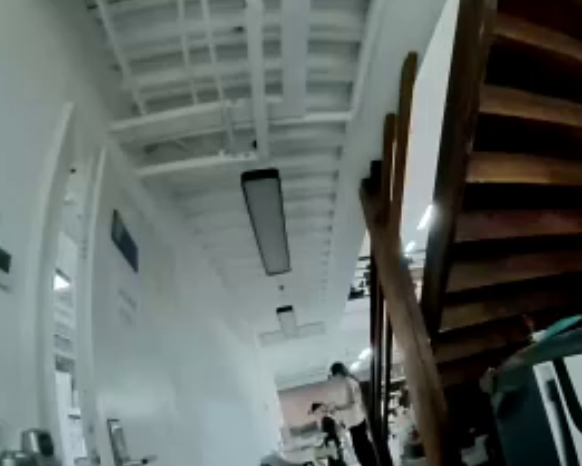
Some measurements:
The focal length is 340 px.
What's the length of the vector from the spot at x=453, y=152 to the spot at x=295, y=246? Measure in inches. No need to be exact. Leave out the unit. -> 79
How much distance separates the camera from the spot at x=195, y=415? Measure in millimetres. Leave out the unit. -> 1641
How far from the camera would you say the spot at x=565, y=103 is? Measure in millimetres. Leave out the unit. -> 1180
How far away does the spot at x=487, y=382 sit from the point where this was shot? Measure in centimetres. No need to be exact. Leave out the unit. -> 91
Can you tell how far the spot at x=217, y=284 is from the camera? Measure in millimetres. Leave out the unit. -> 3022
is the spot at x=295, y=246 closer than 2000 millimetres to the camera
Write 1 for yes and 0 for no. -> 0
